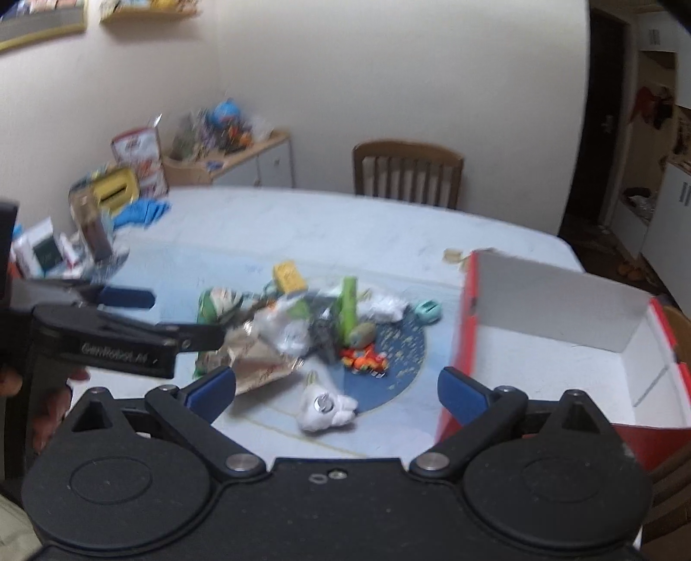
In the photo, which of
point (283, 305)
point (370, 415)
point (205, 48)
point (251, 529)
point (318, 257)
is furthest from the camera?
point (205, 48)

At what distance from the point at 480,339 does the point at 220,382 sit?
351mm

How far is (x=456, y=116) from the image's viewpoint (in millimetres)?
1084

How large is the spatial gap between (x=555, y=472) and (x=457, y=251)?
515 millimetres

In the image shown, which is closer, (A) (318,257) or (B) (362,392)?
(B) (362,392)

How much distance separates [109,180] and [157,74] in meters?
0.552

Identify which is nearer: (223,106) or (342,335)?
(342,335)

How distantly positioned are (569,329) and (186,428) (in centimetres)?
44.8

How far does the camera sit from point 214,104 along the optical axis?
122.0 centimetres

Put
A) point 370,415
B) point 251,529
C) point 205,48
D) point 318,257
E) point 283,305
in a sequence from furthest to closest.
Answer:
point 205,48, point 318,257, point 283,305, point 370,415, point 251,529

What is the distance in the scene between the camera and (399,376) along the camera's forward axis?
0.346 metres

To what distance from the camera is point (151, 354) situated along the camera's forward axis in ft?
0.469

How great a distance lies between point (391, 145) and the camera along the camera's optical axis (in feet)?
3.845

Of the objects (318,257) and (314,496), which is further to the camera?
(318,257)

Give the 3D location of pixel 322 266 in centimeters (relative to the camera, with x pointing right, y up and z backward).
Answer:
(-2.7, 4.5, -52.1)

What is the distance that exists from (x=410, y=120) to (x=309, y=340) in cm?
114.4

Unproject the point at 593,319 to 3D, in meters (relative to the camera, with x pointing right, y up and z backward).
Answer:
(0.337, -0.033, -0.328)

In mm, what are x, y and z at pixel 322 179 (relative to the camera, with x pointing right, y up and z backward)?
(-78, 534, -1425)

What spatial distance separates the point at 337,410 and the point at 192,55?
1.469 metres

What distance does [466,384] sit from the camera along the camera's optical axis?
104mm

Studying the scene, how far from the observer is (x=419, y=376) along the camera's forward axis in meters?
0.344

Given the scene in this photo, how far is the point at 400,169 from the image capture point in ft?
4.111

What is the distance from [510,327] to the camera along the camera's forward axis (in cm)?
38.4
